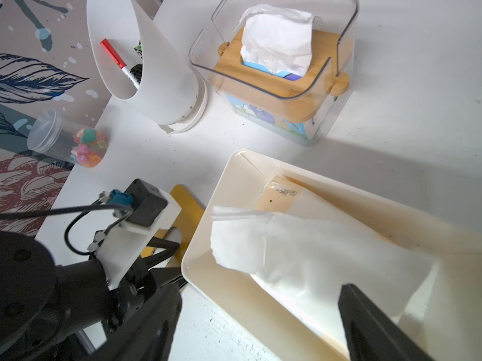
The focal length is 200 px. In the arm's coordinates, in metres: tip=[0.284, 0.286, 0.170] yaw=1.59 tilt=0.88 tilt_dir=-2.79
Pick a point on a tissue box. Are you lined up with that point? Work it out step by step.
Tissue box: at (295, 108)
Spot straight below the gripper: (289, 281)
Offset right in the picture: about 0.008 m
Offset up in the picture: about 0.161 m
Picture right, in the arm's axes = (cos(yaw), sin(yaw)) = (cos(1.59), sin(1.59)) = (-0.019, 1.000)
Picture up, in the arm's axes = (-sin(yaw), cos(yaw)) = (-1.000, -0.019)
Move = offset right * picture right + offset up * picture up = 0.008 * (-0.019, 1.000) + 0.161 * (-1.000, -0.019) = (-0.161, 0.005) m
Target = tip + move = (0.284, 0.286) + (-0.161, 0.005) = (0.123, 0.291) m
Length of the move = sqrt((-0.161)^2 + 0.005^2) = 0.161 m
Lined up (within 0.02 m)? 0.161 >= 0.02, so no
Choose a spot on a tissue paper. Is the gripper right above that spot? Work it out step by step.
Tissue paper: at (277, 33)
Spot straight below the gripper: (289, 281)
Offset right in the picture: about 0.001 m
Offset up in the picture: about 0.220 m
Picture right, in the arm's axes = (cos(yaw), sin(yaw)) = (cos(1.59), sin(1.59)) = (-0.019, 1.000)
Picture up, in the arm's axes = (-sin(yaw), cos(yaw)) = (-1.000, -0.019)
Move = offset right * picture right + offset up * picture up = 0.001 * (-0.019, 1.000) + 0.220 * (-1.000, -0.019) = (-0.220, -0.003) m
Target = tip + move = (0.284, 0.286) + (-0.220, -0.003) = (0.064, 0.283) m
Length of the move = sqrt((-0.220)^2 + (-0.003)^2) = 0.220 m
Lined up (within 0.02 m)? 0.220 >= 0.02, so no
